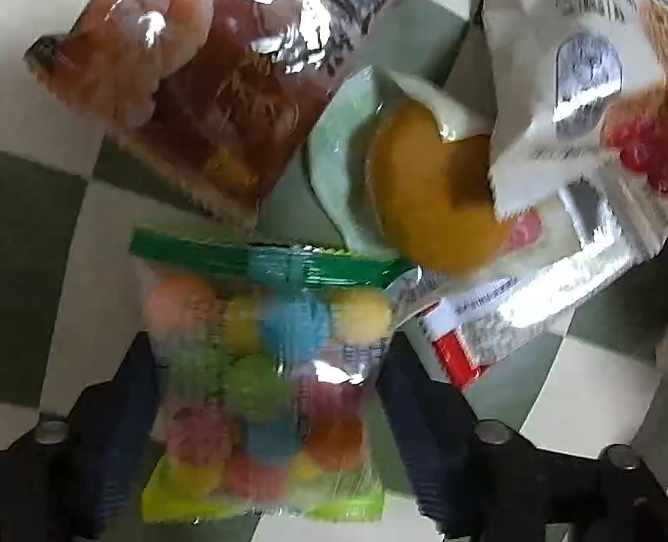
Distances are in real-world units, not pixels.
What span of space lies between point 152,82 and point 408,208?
2.66 inches

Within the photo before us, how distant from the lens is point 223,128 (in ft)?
0.332

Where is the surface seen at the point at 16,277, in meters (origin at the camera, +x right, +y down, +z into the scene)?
(-0.079, 0.004, 0.099)

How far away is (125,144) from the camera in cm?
9.8

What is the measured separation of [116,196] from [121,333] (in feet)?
0.117

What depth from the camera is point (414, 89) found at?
0.350 feet

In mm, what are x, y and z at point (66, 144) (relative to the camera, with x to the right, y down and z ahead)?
(-62, -29, 94)

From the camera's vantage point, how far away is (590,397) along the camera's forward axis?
149 millimetres

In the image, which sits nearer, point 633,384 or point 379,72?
point 379,72

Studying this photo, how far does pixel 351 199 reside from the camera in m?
0.116

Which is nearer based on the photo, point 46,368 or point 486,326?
point 46,368

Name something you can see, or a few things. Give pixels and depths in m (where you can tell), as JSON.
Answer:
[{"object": "white cookie packet", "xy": [585, 42]}, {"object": "brown-red packet", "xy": [256, 3], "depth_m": 0.092}, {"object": "pale wrapper", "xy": [426, 187], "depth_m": 0.112}]

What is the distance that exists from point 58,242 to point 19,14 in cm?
5.7

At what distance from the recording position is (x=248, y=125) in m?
0.102

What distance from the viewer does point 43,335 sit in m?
0.106

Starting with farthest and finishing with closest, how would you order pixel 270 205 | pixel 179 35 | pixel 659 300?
pixel 659 300 → pixel 270 205 → pixel 179 35

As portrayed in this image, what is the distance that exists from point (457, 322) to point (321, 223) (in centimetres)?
4.7

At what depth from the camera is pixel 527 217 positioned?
0.121 meters
